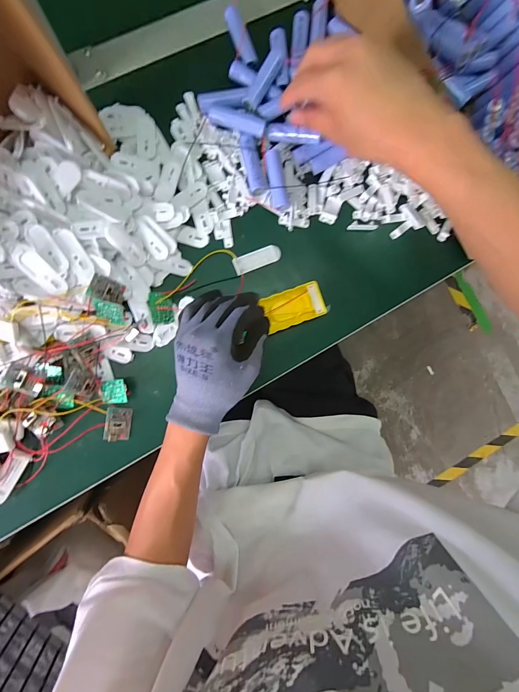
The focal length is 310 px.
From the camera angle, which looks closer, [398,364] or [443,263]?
[443,263]

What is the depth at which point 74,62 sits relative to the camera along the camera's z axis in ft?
1.091

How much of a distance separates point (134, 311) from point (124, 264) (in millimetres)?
52

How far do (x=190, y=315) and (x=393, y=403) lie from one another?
42.30 inches

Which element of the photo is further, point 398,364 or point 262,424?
point 398,364

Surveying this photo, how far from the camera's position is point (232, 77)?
35.3cm

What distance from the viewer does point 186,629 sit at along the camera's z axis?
0.282 metres

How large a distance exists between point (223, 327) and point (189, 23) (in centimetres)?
36.3

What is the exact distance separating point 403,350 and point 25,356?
3.932 ft

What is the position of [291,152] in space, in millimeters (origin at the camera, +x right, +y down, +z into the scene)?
(38, -231, 365)

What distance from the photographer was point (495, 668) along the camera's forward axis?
17.7 cm

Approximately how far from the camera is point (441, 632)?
0.674ft

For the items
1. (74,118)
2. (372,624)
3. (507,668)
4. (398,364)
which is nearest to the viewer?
(507,668)

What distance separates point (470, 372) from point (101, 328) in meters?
1.354

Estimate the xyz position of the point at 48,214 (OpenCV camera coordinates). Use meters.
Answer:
(-0.204, -0.127, 0.295)

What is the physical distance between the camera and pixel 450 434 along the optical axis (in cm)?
122.2

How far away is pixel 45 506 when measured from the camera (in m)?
0.350

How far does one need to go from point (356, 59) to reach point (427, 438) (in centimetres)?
128.2

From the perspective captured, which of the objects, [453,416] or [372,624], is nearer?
[372,624]

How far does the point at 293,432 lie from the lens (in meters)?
0.449

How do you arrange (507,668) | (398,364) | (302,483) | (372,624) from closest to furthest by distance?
(507,668) → (372,624) → (302,483) → (398,364)

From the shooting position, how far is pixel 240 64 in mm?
351

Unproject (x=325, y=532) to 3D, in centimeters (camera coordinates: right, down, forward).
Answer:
(7.2, 20.5, 33.7)
